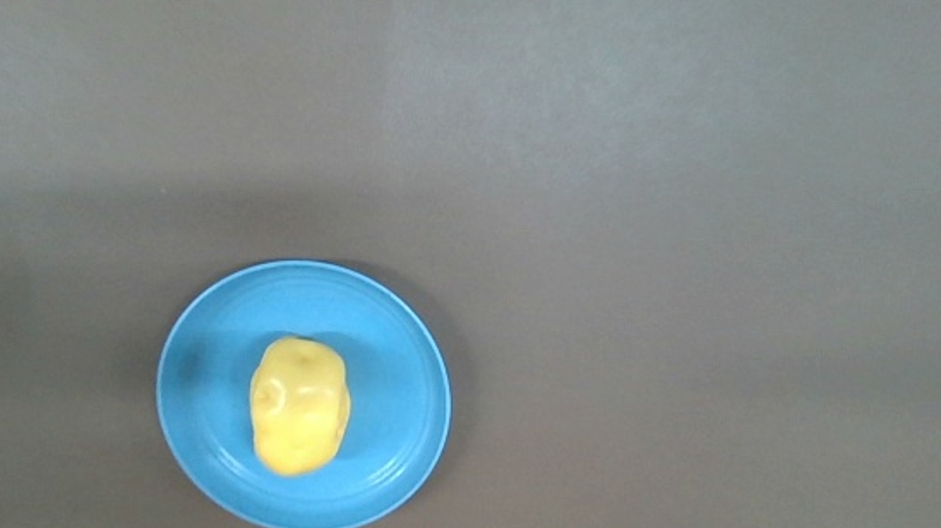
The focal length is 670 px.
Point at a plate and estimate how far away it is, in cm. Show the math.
Position in the image: (329, 304)
Opposite edges: (156, 396), (449, 396)
Apparent span = 449 - 156 = 293 px
Actual span ≈ 20.0 cm
Depth = focal length × actual span / apparent span = 670 × 20.0 / 293 = 45.7 cm
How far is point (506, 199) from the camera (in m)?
0.427
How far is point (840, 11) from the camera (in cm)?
38.8
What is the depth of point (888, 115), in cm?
40.6
